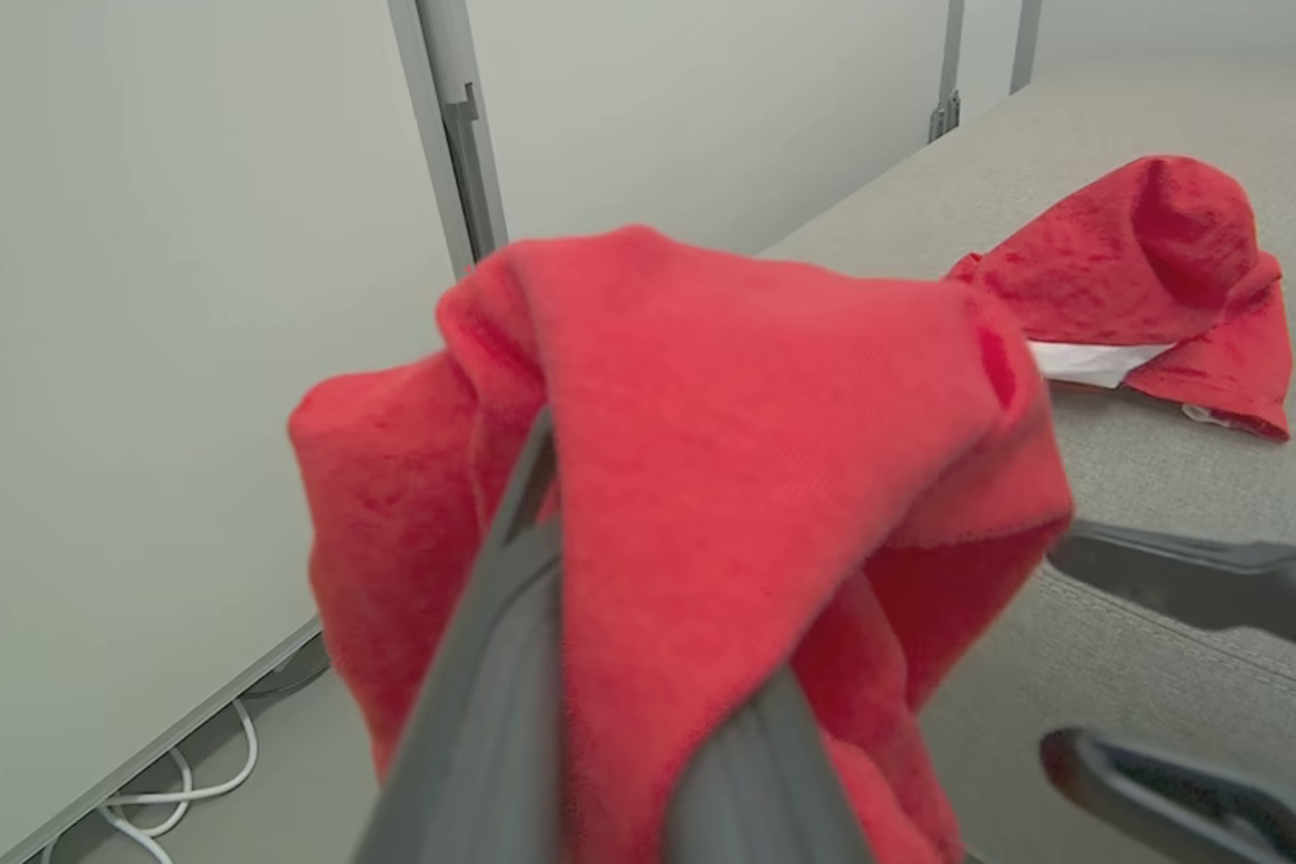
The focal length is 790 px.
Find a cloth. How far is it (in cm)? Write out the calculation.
Position in the image: (1136, 268)
Edges: (1111, 378), (1174, 156)
Size in the image = √((1174 - 1111)² + (378 - 156)²) = 231 px
True size ≈ 12.1 cm
Depth = focal length × true size / size in the image = 790 × 12.1 / 231 = 41.4 cm
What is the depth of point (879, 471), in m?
0.082
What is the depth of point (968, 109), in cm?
145.8
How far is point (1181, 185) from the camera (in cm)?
40.4
